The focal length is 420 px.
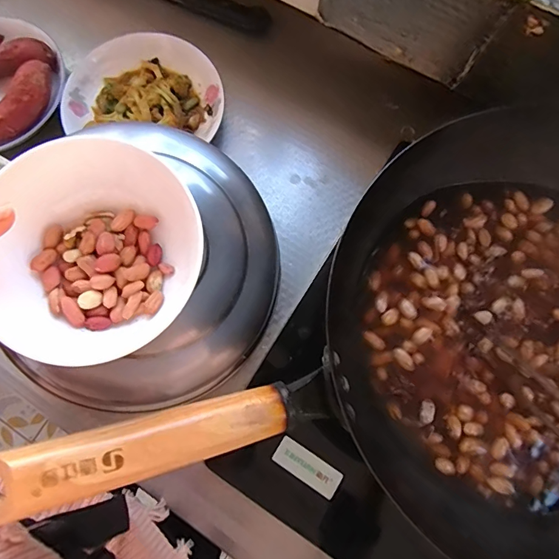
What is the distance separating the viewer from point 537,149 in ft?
1.335

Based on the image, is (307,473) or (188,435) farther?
(307,473)

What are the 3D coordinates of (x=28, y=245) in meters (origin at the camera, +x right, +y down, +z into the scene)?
(-0.160, -0.022, 0.257)

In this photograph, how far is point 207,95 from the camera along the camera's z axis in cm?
50.5

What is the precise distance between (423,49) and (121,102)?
0.341 metres

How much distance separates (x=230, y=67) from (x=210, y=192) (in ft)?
0.920

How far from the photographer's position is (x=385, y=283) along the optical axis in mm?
367

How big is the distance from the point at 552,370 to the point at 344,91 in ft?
1.389

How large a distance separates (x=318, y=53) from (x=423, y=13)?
0.198 meters

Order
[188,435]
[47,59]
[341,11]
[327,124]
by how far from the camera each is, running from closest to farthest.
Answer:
1. [188,435]
2. [341,11]
3. [47,59]
4. [327,124]

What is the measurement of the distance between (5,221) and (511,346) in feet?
1.263

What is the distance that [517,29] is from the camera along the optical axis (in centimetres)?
36.1

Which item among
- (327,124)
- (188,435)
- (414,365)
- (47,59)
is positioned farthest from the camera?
(327,124)

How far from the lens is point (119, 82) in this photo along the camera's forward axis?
1.672 ft

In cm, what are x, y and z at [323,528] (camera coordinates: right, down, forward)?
(5.8, 33.7, 60.6)

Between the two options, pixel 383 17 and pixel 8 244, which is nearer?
pixel 8 244

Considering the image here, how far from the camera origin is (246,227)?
1.396 ft

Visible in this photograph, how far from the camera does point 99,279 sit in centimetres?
26.2

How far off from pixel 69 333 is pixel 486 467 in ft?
1.061

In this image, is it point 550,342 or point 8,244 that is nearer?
point 8,244

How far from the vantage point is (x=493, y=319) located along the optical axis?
0.377 m

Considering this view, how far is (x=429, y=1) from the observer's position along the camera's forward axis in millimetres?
377

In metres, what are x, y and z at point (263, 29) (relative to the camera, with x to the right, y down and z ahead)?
(-0.022, -0.335, 0.544)
